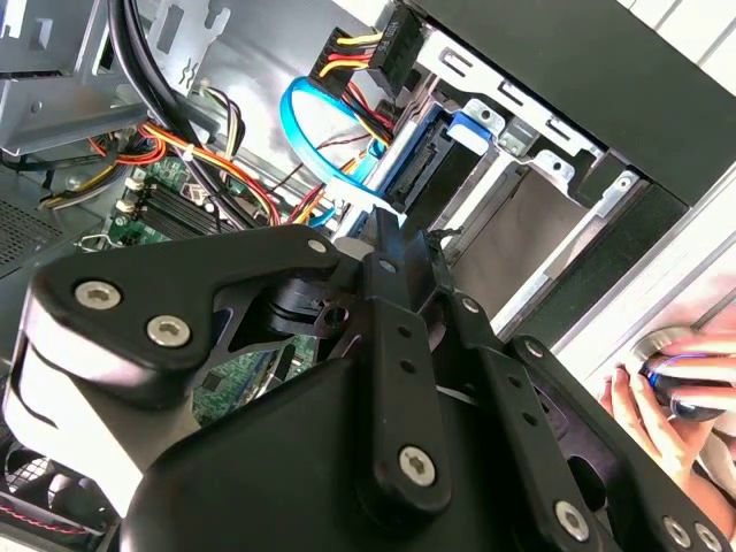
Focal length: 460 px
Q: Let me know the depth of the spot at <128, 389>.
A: 6.5 cm
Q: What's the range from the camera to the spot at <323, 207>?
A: 29.2 cm
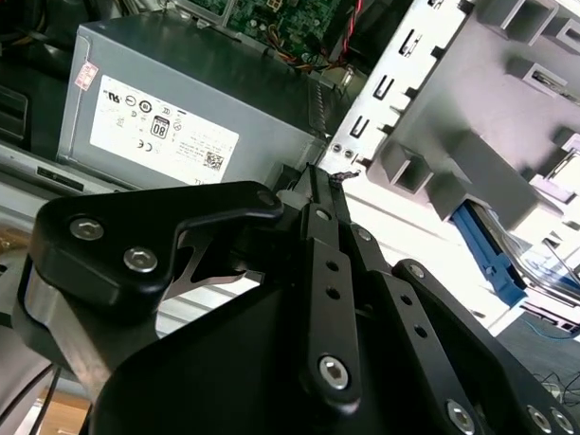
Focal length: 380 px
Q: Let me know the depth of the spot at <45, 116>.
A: 27.9 cm
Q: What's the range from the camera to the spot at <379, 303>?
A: 9.4 cm
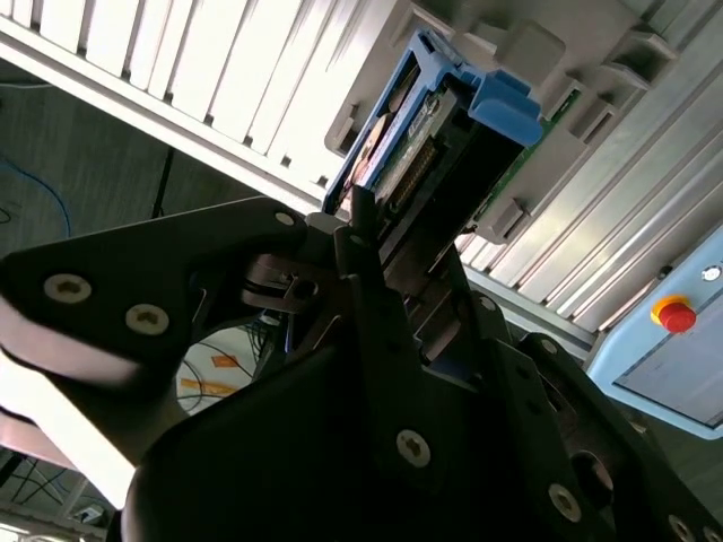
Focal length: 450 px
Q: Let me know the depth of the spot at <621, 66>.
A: 33.2 cm
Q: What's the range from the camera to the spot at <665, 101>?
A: 37.7 cm
